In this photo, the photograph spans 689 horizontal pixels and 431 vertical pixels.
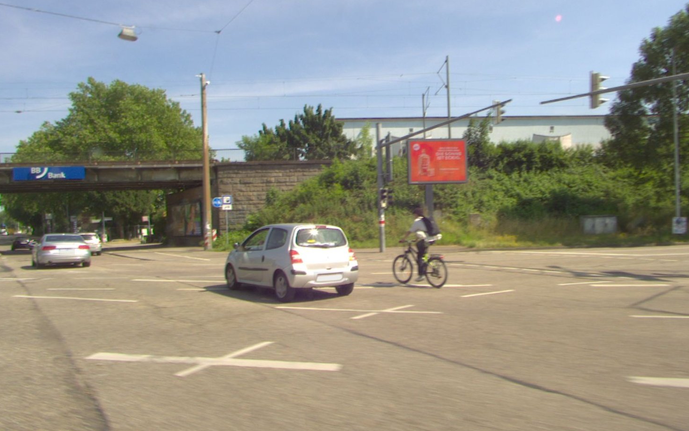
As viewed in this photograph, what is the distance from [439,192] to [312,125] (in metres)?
27.1

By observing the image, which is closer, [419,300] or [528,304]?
[528,304]

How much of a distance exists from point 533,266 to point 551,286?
4272mm

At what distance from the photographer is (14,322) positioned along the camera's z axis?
7052mm

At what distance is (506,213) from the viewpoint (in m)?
29.4

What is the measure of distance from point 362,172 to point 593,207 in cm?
1624

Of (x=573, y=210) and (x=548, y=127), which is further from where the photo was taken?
(x=548, y=127)

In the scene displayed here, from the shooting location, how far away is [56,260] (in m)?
19.7

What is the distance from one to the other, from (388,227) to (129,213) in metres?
47.8

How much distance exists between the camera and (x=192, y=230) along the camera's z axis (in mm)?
39818

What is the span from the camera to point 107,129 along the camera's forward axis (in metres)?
72.9

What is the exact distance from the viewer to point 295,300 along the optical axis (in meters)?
8.46

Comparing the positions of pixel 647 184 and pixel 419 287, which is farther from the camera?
pixel 647 184

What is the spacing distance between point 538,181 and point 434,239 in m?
26.8

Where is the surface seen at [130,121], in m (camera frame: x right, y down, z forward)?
(-29.73, -12.56, 67.27)

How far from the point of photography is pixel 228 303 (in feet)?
28.2

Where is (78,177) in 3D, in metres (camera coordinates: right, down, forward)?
(-20.68, -2.81, 38.05)

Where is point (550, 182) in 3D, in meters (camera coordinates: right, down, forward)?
(15.71, -2.40, 34.00)

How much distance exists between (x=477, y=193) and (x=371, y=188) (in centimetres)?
752

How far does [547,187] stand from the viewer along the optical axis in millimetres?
32529

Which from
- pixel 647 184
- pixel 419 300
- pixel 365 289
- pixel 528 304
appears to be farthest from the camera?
pixel 647 184

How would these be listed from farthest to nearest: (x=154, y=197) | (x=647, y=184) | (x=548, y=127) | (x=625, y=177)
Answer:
1. (x=154, y=197)
2. (x=548, y=127)
3. (x=625, y=177)
4. (x=647, y=184)

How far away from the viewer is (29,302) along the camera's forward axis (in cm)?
893
